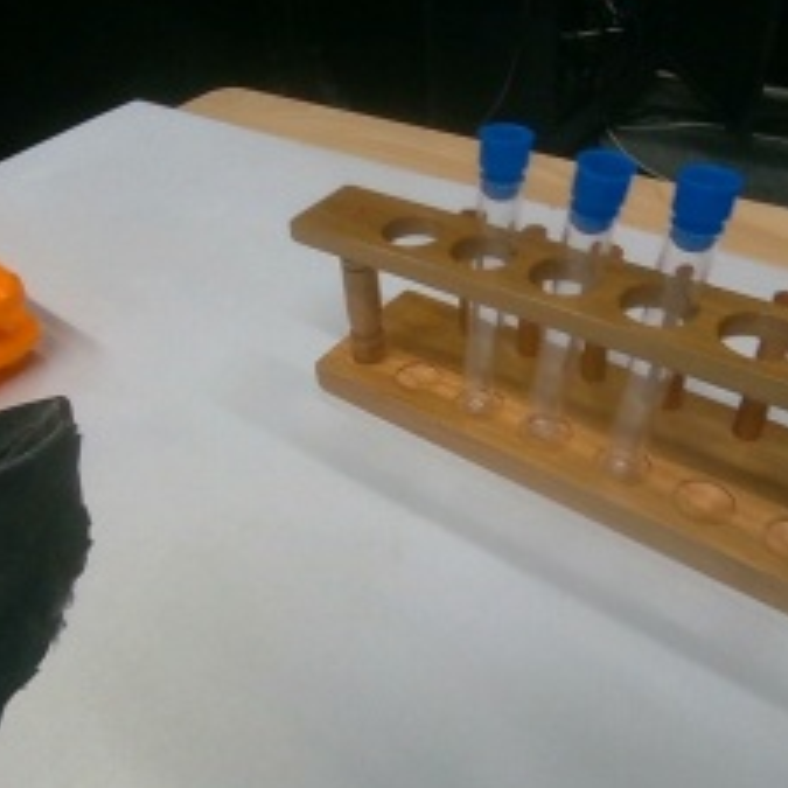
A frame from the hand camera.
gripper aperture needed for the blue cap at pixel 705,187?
1.4 centimetres.
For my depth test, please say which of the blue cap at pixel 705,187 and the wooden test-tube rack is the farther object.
The wooden test-tube rack.
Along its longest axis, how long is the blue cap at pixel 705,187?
2.1 centimetres.
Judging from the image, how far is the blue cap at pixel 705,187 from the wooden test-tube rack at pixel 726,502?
11.3 centimetres.
